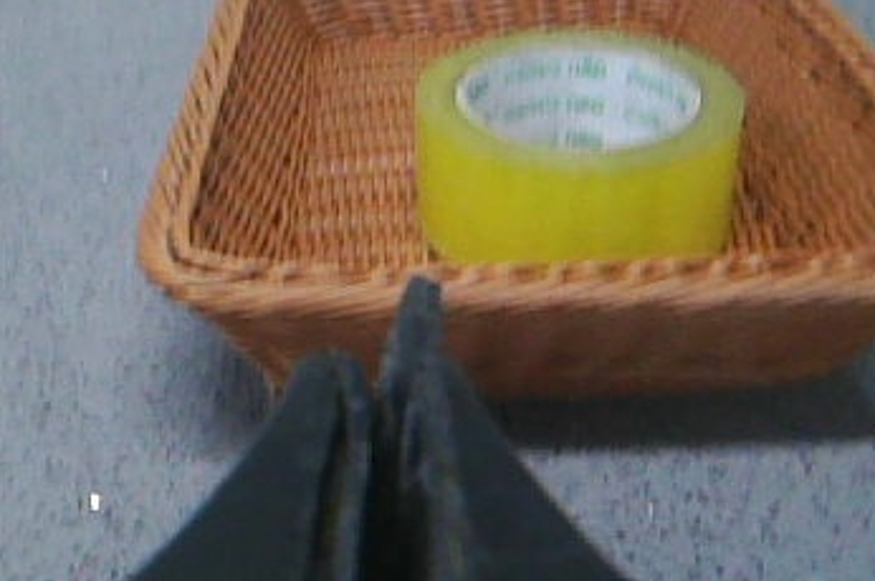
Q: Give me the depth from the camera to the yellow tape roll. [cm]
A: 45.0 cm.
